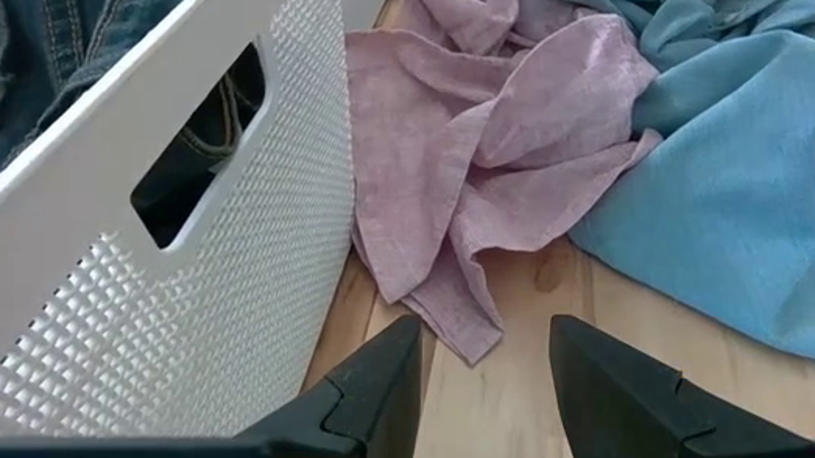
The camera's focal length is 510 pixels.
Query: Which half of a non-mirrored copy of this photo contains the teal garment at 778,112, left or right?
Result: right
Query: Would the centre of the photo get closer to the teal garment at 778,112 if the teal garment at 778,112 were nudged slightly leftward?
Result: yes
